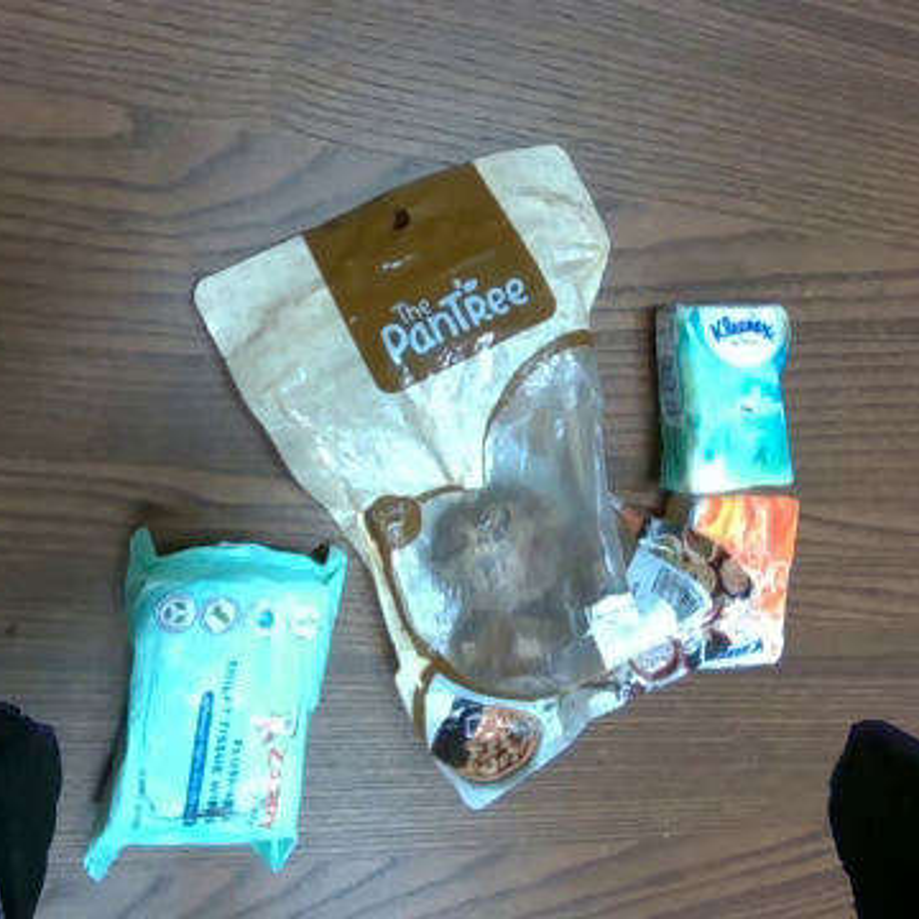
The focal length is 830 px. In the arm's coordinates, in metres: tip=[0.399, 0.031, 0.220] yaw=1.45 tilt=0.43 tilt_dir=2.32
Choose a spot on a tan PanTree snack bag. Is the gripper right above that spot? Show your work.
Tan PanTree snack bag: pixel (396, 328)
Going straight down, the gripper lands at: (262, 473)
Offset right in the picture ≈ 0.044 m
Offset up in the picture ≈ 0.054 m
Picture right, in the arm's axes = (cos(yaw), sin(yaw)) = (cos(1.45), sin(1.45)) = (0.121, 0.993)
Picture up, in the arm's axes = (-sin(yaw), cos(yaw)) = (-0.993, 0.121)
Move = offset right · picture right + offset up · picture up = 0.044 · (0.121, 0.993) + 0.054 · (-0.993, 0.121) = (-0.048, 0.050) m
New position = tip + move = (0.399, 0.031) + (-0.048, 0.050) = (0.351, 0.081) m
Distance to move = √((-0.048)² + 0.050²) = 0.069 m
Lined up (within 0.02 m)? 0.069 ≥ 0.02, so no
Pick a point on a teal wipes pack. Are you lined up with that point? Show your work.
Teal wipes pack: pixel (233, 603)
Going straight down, the gripper lands at: (262, 473)
Offset right in the picture ≈ -0.012 m
Offset up in the picture ≈ -0.044 m
Picture right, in the arm's axes = (cos(yaw), sin(yaw)) = (cos(1.45), sin(1.45)) = (0.121, 0.993)
Picture up, in the arm's axes = (-sin(yaw), cos(yaw)) = (-0.993, 0.121)
Move = offset right · picture right + offset up · picture up = -0.012 · (0.121, 0.993) + (-0.044) · (-0.993, 0.121) = (0.042, -0.017) m
New position = tip + move = (0.399, 0.031) + (0.042, -0.017) = (0.441, 0.014) m
Distance to move = √(0.042² + (-0.017)²) = 0.045 m
Lined up (within 0.02 m)? 0.045 ≥ 0.02, so no
